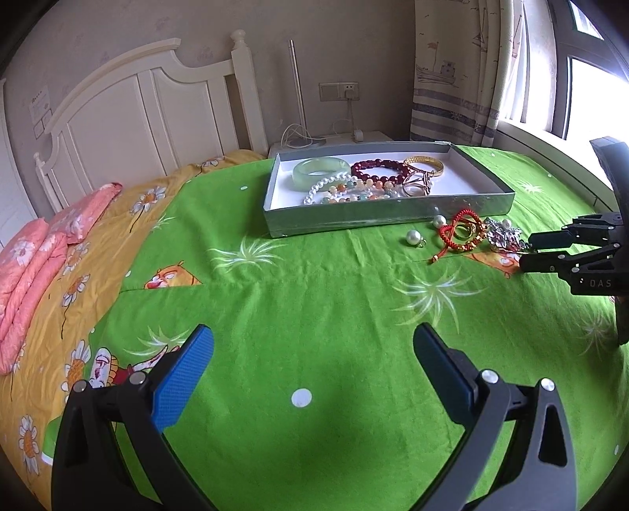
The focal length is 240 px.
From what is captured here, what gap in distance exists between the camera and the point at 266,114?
916mm

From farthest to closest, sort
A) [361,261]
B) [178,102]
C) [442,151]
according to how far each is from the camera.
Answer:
[178,102], [442,151], [361,261]

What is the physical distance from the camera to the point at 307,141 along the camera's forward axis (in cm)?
90.0

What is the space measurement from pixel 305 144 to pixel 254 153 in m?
0.215

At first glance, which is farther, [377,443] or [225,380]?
[225,380]

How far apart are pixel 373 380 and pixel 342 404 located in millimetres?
24

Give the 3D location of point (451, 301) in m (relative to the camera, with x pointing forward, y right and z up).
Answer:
(0.162, 0.105, -0.033)

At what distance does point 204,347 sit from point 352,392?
8.7 centimetres

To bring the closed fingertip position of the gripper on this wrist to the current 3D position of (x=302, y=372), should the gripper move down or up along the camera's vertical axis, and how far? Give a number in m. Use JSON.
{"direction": "down", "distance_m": 0.036}

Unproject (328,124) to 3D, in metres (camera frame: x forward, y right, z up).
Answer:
(0.977, 0.067, 0.606)

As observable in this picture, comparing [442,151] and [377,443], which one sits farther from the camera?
[442,151]

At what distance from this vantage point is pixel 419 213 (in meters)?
0.226

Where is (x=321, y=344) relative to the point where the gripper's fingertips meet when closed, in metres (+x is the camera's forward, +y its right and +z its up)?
(0.023, 0.005, -0.022)

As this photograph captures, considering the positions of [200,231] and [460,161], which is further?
[460,161]

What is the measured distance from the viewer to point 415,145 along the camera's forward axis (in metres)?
0.337

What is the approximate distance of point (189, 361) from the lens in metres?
0.085

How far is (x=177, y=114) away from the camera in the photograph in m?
0.808

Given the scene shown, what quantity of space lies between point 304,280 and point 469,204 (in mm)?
192

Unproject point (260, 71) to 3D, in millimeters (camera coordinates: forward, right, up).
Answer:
(778, -225, 790)

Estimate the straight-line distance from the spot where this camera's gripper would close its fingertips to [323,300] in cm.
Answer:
5.0

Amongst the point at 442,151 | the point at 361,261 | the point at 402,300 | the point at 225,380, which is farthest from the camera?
the point at 442,151

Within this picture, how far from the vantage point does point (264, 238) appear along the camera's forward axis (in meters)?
0.242

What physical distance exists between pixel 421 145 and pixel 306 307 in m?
0.327

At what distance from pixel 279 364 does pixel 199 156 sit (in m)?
1.100

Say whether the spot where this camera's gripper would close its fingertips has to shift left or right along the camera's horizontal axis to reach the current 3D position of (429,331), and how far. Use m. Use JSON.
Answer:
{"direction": "right", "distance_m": 0.052}

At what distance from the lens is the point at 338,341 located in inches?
6.06

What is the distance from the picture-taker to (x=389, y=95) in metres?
0.891
